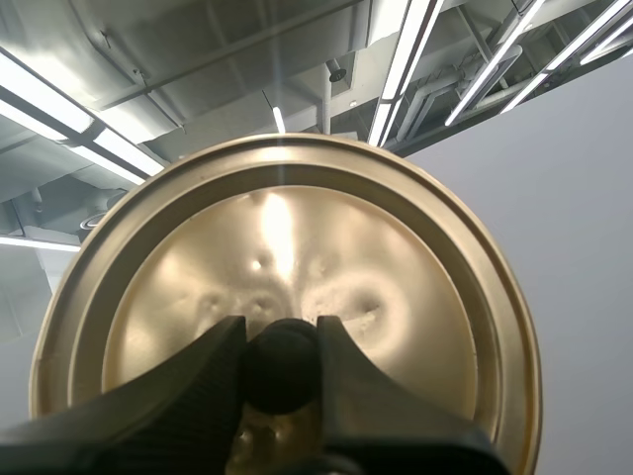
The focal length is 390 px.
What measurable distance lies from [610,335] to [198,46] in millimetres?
2213

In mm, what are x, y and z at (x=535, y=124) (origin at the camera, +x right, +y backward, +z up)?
(299, -538, 158)

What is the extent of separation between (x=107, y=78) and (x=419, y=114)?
124.85 inches

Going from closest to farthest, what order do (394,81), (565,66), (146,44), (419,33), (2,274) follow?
(419,33) < (394,81) < (146,44) < (2,274) < (565,66)

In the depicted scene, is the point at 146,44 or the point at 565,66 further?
the point at 565,66

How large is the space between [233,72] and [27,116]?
142.6cm

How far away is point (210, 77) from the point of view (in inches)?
89.70

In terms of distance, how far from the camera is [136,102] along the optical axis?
225.1 cm

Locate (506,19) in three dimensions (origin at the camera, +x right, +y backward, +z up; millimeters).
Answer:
(1473, -3058, 1747)

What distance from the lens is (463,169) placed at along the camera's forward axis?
537mm

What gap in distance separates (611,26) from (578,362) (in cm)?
381.9

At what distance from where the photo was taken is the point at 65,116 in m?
1.137

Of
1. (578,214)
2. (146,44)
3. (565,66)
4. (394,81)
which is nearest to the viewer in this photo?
(578,214)

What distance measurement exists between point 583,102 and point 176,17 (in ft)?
6.256

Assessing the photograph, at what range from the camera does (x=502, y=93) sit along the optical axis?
4.161 meters

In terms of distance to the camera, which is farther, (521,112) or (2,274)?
(2,274)

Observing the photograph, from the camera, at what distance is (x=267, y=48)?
223.1 centimetres

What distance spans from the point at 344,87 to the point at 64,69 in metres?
2.011

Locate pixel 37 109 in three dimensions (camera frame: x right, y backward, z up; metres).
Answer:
(-0.803, -1.067, 0.357)

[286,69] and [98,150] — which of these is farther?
[286,69]

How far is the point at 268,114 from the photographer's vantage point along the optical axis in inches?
116.32

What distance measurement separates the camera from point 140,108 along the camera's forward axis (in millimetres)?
2316

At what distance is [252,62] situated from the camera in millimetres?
2294
